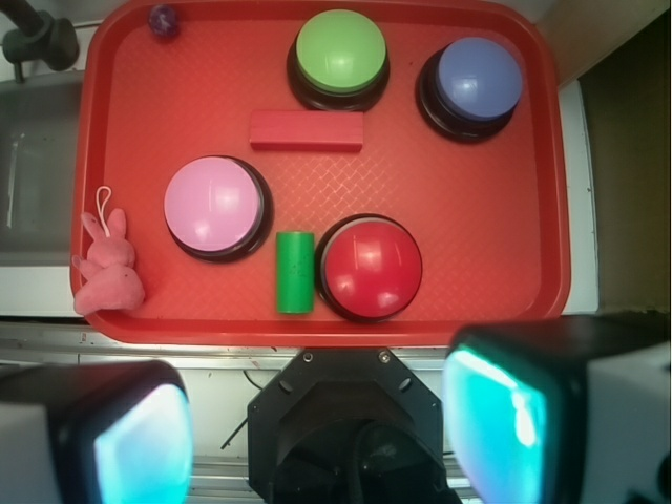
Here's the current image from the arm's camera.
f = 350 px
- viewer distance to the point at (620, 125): 27.4 centimeters
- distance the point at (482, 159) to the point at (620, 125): 12.4 centimeters
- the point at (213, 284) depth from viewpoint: 28.6 centimeters
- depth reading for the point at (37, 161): 29.5 centimeters
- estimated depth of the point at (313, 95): 27.9 centimeters
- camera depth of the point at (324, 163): 29.3 centimeters
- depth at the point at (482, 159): 29.9 centimeters
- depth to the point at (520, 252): 29.5 centimeters
